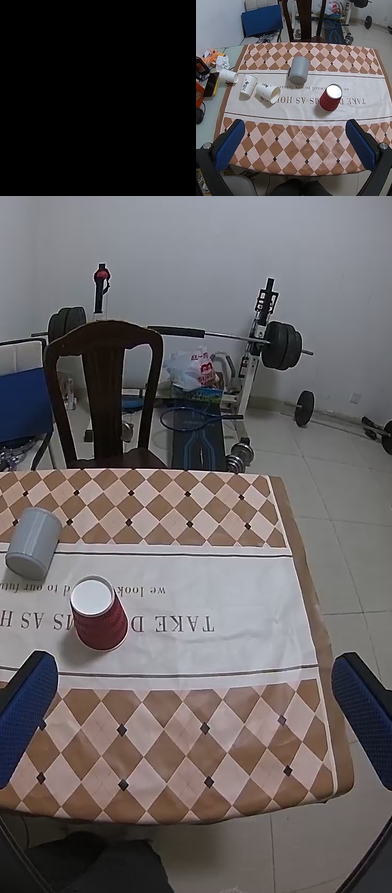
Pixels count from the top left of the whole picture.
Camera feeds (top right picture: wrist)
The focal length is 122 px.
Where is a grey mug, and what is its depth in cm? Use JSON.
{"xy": [299, 72], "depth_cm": 48.8}
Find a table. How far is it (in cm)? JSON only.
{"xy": [303, 148], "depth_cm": 40.2}
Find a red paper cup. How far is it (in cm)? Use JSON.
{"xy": [330, 98], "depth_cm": 39.7}
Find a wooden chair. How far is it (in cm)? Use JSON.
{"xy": [304, 15], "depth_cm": 99.7}
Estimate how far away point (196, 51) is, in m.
0.574
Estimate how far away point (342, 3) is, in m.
1.794
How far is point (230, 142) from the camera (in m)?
0.083
